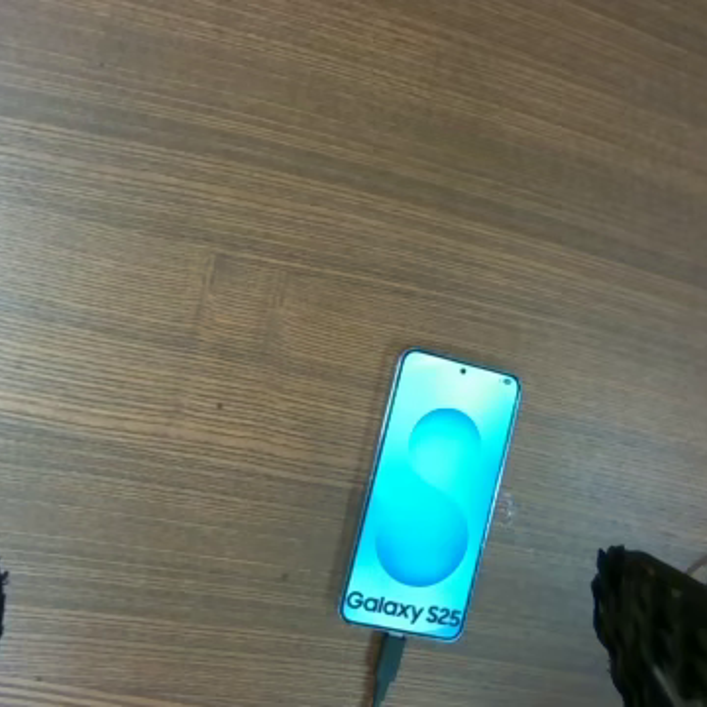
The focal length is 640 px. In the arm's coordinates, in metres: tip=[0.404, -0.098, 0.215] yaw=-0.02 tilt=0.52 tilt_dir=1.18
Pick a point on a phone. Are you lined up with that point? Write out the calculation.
Phone: pixel (452, 411)
Spot straight below the gripper: (218, 432)
Offset right in the picture ≈ 0.122 m
Offset up in the picture ≈ 0.009 m
Picture right, in the arm's axes = (cos(yaw), sin(yaw)) = (cos(-0.02), sin(-0.02)) = (1.000, -0.020)
Picture up, in the arm's axes = (-sin(yaw), cos(yaw)) = (0.020, 1.000)
Move = offset right · picture right + offset up · picture up = 0.122 · (1.000, -0.020) + 0.009 · (0.020, 1.000) = (0.122, 0.007) m
New position = tip + move = (0.404, -0.098) + (0.122, 0.007) = (0.526, -0.091) m
Length of the move = √(0.122² + 0.007²) = 0.122 m
Lined up (within 0.02 m)? 0.122 ≥ 0.02, so no
